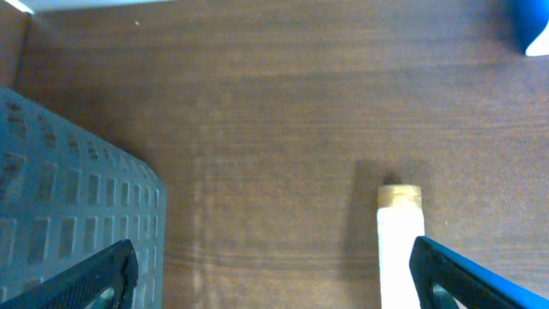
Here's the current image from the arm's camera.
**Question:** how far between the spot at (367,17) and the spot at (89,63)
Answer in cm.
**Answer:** 45.9 cm

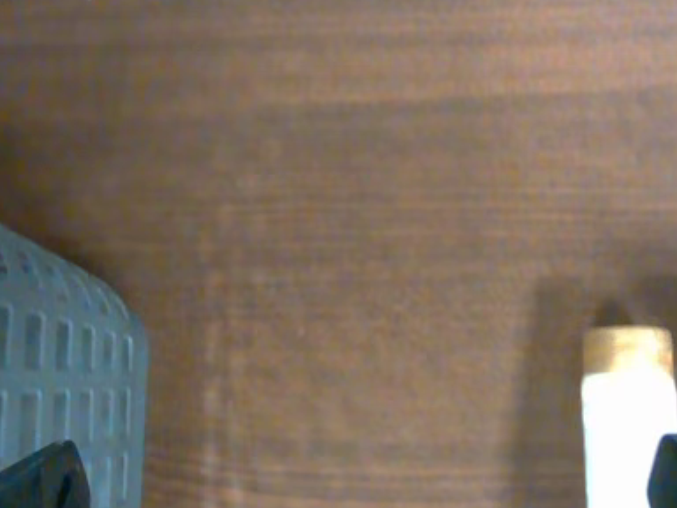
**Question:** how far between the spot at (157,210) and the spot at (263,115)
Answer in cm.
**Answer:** 10.5 cm

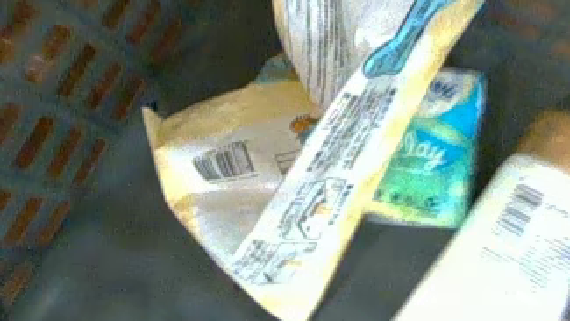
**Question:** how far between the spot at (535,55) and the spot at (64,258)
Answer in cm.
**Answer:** 25.8 cm

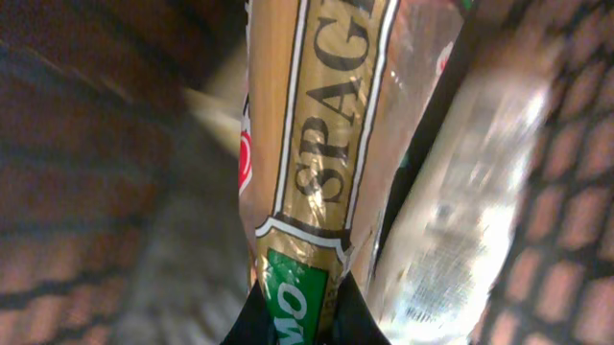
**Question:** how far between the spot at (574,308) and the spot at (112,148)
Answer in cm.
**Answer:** 23.7 cm

